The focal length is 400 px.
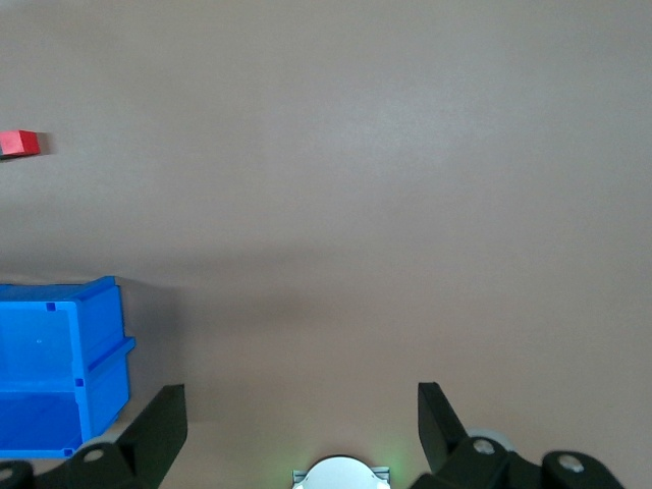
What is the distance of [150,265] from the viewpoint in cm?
70.0

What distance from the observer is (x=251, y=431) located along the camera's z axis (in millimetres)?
750

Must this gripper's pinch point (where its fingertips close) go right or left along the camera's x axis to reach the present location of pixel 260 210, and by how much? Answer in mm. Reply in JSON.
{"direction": "left", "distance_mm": 106}

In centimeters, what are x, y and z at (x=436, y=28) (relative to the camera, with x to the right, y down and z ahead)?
(17.0, -34.4, 61.7)

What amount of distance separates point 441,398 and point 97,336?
653 mm

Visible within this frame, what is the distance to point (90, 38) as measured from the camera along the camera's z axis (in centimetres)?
63.6

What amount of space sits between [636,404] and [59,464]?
106.0 centimetres

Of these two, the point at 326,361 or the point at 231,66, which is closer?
the point at 231,66

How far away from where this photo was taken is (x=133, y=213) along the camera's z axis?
2.247 ft

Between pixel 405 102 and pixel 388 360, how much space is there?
0.448 m

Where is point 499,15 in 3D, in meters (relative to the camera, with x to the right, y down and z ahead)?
(0.268, -0.361, 0.611)

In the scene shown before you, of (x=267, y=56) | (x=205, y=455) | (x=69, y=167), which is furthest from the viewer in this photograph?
(x=205, y=455)

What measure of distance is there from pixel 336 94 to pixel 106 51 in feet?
1.258

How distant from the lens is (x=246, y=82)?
2.102ft

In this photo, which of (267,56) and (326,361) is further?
(326,361)

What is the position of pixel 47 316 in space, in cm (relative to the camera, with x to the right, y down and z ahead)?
(-51.2, 12.8, 71.1)

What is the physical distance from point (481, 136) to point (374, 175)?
186 mm

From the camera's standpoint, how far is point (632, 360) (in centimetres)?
70.0

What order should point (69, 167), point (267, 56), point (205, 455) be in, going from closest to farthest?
point (267, 56) → point (69, 167) → point (205, 455)

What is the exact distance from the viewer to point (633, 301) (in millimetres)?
681

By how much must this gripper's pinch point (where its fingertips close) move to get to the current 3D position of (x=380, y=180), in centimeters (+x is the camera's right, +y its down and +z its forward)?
(9.8, -16.9, 49.8)

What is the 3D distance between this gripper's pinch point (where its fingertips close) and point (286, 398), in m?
0.619

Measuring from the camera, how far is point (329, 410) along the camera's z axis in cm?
73.7

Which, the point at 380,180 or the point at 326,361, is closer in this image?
the point at 380,180

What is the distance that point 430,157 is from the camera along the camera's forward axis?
65.2cm

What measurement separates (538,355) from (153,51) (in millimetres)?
841

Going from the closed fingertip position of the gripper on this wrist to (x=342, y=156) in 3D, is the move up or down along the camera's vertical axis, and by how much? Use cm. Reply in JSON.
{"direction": "up", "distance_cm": 20.9}
